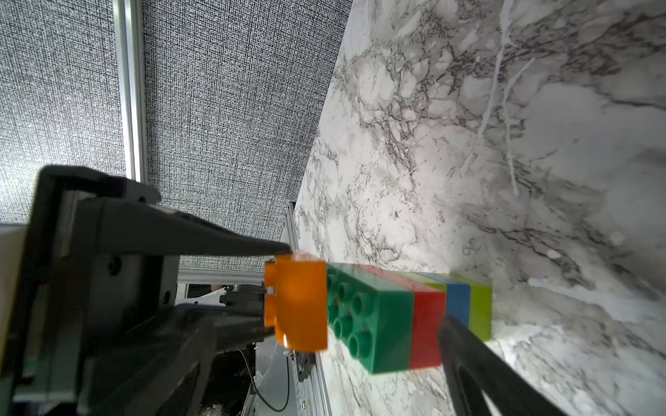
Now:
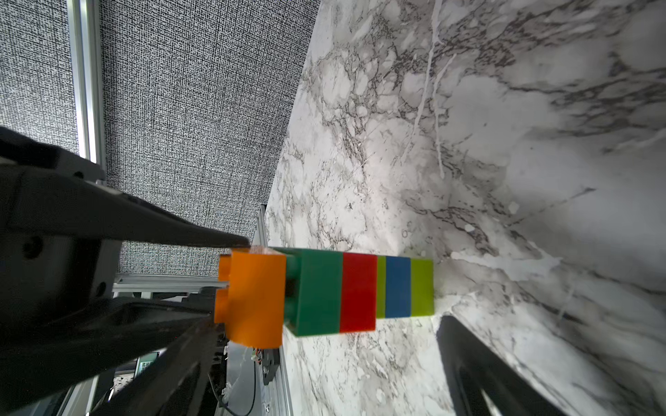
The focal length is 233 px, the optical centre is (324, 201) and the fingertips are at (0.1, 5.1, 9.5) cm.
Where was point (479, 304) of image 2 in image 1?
[567, 339]
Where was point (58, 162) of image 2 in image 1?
[126, 192]
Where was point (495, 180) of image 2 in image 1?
[590, 204]
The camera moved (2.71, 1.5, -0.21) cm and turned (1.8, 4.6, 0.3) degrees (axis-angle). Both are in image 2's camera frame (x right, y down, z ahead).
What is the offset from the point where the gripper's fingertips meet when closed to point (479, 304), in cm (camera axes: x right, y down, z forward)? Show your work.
Match in image 1: (567, 339)
Lens distortion: small
Without the rotation = (567, 339) rotated by (-1.8, -4.6, -0.3) degrees = (535, 337)
Shift in x = 535 − 479 = 56 px
Pixels from centre = 535 − 324 = 211 px
Depth = (focal length × move right − pixels from centre × move ahead) ÷ shift = (233 × 2.71 − 211 × (-0.21)) ÷ 56 = (631.43 − (-44.31)) ÷ 56 = 675.74 ÷ 56 = 12.1 cm
Right of the camera ≈ 8.1 cm
Down from the camera ≈ 5.0 cm
From the fingertips = (right, down, depth) − fingertips = (8.1, 5.0, 12.1) − (0.1, 5.1, 9.5) = (8.0, -0.1, 2.6) cm
Between the fingers? no
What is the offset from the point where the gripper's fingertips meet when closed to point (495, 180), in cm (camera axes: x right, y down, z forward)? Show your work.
Match in image 1: (590, 204)
Lens distortion: small
Without the rotation = (590, 204) rotated by (-1.8, -4.6, -0.3) degrees = (551, 210)
Shift in x = 551 − 495 = 56 px
Pixels from centre = 551 − 324 = 227 px
Depth = (focal length × move right − pixels from centre × move ahead) ÷ shift = (233 × 2.71 − 227 × (-0.21)) ÷ 56 = (631.43 − (-47.67)) ÷ 56 = 679.1 ÷ 56 = 12.1 cm
Right of the camera = (x − centre x) × depth ÷ focal length = (495 − 324) × 12.1 ÷ 233 = 8.9 cm
Down from the camera = (y − centre y) × depth ÷ focal length = (180 − 201) × 12.1 ÷ 233 = -1.1 cm
From the fingertips = (right, down, depth) − fingertips = (8.9, -1.1, 12.1) − (0.1, 5.1, 9.5) = (8.8, -6.2, 2.6) cm
Between the fingers? no
